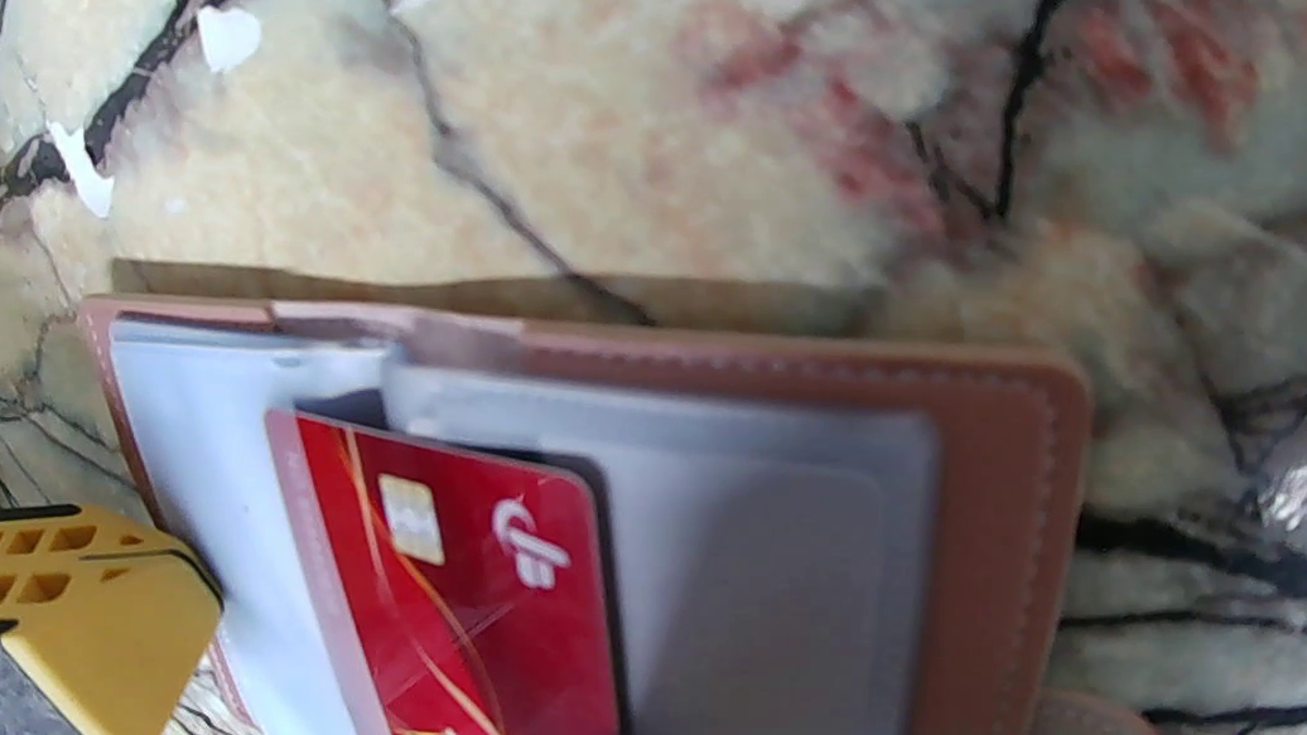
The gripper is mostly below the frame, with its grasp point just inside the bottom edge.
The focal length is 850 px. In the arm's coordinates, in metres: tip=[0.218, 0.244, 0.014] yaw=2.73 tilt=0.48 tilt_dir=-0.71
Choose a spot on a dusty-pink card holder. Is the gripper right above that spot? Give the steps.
Dusty-pink card holder: at (999, 416)
Spot straight below the gripper: (664, 710)
Offset right in the picture ≈ 0.030 m
Offset up in the picture ≈ 0.044 m
Picture right, in the arm's axes = (cos(yaw), sin(yaw)) = (cos(2.73), sin(2.73)) = (-0.916, 0.400)
Picture up, in the arm's axes = (-sin(yaw), cos(yaw)) = (-0.400, -0.916)
Move = offset right × picture right + offset up × picture up = 0.030 × (-0.916, 0.400) + 0.044 × (-0.400, -0.916) = (-0.045, -0.028) m
Target = tip + move = (0.218, 0.244) + (-0.045, -0.028) = (0.173, 0.216) m
Distance to move = √((-0.045)² + (-0.028)²) = 0.053 m
Lined up (within 0.02 m)? 0.053 ≥ 0.02, so no
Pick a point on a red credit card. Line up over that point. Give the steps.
Red credit card: at (457, 593)
Spot straight below the gripper: (664, 710)
Offset right in the picture ≈ -0.028 m
Offset up in the picture ≈ 0.010 m
Picture right, in the arm's axes = (cos(yaw), sin(yaw)) = (cos(2.73), sin(2.73)) = (-0.916, 0.400)
Picture up, in the arm's axes = (-sin(yaw), cos(yaw)) = (-0.400, -0.916)
Move = offset right × picture right + offset up × picture up = -0.028 × (-0.916, 0.400) + 0.010 × (-0.400, -0.916) = (0.022, -0.020) m
Target = tip + move = (0.218, 0.244) + (0.022, -0.020) = (0.240, 0.224) m
Distance to move = √(0.022² + (-0.020)²) = 0.030 m
Lined up before the move (within 0.02 m)? 0.030 ≥ 0.02, so no
